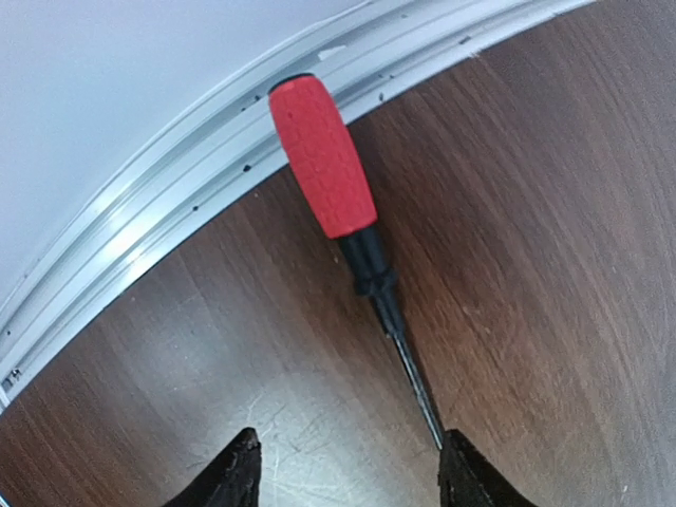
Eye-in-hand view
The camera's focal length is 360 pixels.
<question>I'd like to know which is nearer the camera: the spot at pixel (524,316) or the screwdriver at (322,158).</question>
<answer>Measured from the camera, the closer of the spot at pixel (524,316) and the screwdriver at (322,158) is the screwdriver at (322,158).</answer>
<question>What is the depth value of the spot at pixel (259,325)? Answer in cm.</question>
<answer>Measured from the camera, the spot at pixel (259,325) is 13.7 cm away.</answer>
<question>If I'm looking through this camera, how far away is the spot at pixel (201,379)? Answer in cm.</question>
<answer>The spot at pixel (201,379) lies at roughly 13.9 cm from the camera.</answer>
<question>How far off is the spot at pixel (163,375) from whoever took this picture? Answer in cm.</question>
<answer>The camera depth at the spot at pixel (163,375) is 13.9 cm.</answer>
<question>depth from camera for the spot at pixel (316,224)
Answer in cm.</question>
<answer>From the lens, the spot at pixel (316,224) is about 13.3 cm away.</answer>
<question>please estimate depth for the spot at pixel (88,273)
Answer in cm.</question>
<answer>The camera's distance to the spot at pixel (88,273) comes out to 13.3 cm.</answer>
